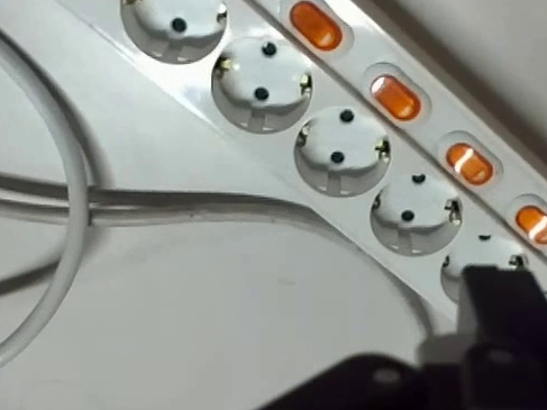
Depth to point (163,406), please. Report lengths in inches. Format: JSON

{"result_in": 17.7}

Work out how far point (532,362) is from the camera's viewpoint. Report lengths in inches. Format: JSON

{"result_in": 4.9}

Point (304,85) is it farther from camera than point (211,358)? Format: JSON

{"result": false}

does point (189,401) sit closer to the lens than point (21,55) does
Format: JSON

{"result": false}

